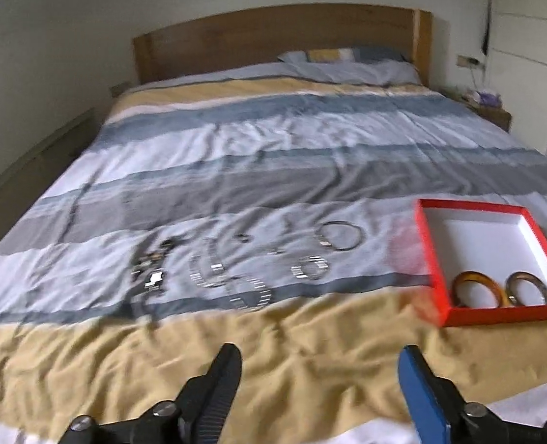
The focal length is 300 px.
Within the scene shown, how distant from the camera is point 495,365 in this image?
0.758 ft

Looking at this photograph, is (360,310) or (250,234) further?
(250,234)

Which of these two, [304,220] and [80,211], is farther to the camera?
[80,211]

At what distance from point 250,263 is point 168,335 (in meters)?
0.147

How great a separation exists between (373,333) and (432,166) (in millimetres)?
453

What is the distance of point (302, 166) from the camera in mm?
639

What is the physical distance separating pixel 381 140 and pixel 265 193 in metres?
0.380

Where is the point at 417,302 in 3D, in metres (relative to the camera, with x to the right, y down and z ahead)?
(0.169, 0.092, 0.317)

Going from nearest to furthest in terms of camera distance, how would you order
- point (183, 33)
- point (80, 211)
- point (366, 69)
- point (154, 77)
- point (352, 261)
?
point (352, 261)
point (80, 211)
point (366, 69)
point (183, 33)
point (154, 77)

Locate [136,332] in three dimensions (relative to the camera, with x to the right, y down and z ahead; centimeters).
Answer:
(-17.6, 12.9, 33.3)

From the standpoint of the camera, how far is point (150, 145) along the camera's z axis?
3.093 ft

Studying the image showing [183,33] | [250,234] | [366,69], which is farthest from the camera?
[183,33]

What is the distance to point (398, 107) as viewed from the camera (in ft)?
3.372

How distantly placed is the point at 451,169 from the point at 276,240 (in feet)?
1.410

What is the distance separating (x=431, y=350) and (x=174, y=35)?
2.030 meters

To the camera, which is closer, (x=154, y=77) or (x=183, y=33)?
(x=183, y=33)

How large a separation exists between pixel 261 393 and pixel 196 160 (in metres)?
0.610

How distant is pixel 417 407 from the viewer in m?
0.074

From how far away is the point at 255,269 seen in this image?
399mm

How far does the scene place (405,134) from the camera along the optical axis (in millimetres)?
767

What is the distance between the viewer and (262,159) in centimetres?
69.2

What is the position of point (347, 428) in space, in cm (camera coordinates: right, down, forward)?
(6.0, 17.8, 21.3)

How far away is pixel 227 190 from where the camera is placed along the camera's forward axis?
1.920 ft
